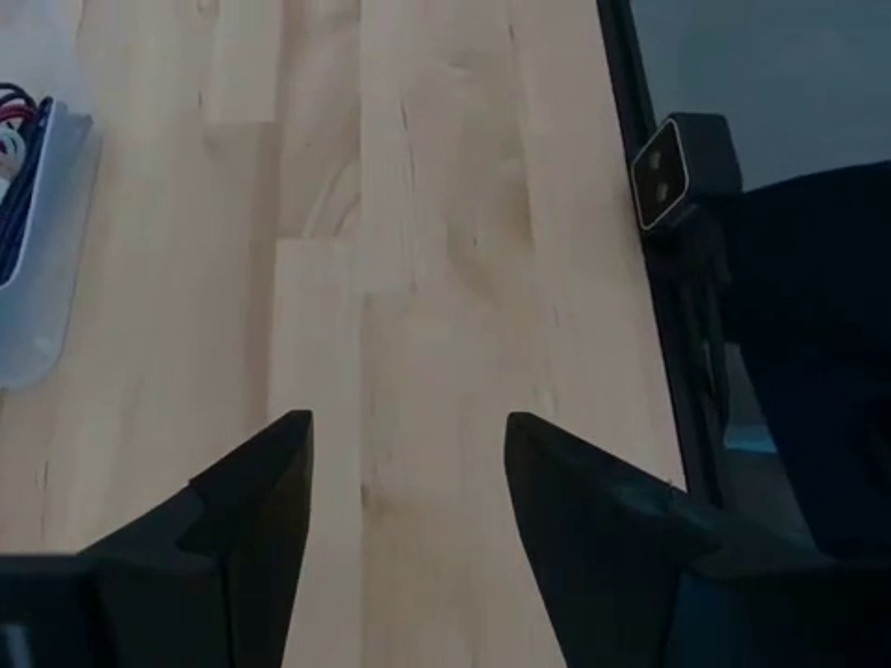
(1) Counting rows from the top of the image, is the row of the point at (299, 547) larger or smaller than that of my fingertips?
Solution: larger
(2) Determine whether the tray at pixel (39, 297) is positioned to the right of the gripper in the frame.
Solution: no
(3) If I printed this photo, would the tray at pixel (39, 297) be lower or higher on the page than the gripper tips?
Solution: higher
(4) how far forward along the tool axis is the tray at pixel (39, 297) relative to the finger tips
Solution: 8.4in
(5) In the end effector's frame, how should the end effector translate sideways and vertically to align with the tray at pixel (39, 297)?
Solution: left: 7.3in, down: 1.3in
